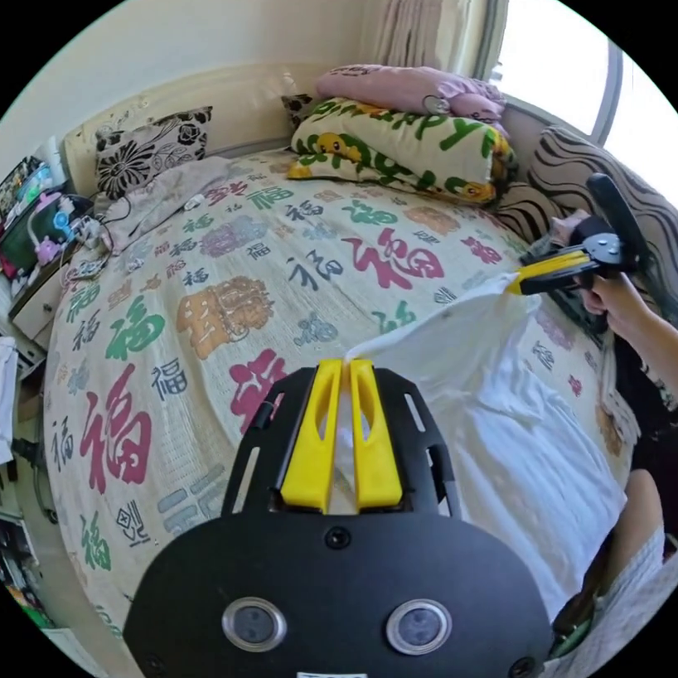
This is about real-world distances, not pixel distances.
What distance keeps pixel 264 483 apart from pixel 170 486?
276 mm

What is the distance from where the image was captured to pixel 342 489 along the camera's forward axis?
0.742 ft

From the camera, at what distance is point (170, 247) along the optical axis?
0.486 meters

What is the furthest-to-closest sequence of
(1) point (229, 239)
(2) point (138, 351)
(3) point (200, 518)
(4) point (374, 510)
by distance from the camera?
(1) point (229, 239), (2) point (138, 351), (3) point (200, 518), (4) point (374, 510)

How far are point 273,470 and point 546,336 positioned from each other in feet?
1.833

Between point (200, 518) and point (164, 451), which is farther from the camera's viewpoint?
point (164, 451)

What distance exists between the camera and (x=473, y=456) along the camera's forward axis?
0.255 meters

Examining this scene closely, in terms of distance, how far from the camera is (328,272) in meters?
0.417

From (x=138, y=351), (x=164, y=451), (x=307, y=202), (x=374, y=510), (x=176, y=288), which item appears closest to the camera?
(x=374, y=510)

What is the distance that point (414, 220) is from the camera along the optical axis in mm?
572

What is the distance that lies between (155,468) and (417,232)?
0.688m

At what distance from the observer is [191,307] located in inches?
14.38

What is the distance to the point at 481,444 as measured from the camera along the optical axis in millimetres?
262

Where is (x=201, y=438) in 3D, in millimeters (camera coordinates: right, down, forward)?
(-175, 122, 248)

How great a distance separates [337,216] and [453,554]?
0.620 metres

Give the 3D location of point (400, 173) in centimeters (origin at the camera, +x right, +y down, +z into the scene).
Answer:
(21.0, -57.9, 68.3)

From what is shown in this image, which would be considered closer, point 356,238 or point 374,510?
point 374,510

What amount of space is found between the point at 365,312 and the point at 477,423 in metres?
0.236

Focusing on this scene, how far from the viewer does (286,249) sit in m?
0.455

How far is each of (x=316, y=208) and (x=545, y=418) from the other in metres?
0.687

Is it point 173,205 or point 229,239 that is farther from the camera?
point 173,205

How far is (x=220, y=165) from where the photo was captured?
69.5 centimetres

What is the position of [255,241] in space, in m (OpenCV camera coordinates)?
(-0.184, -0.217, 0.475)
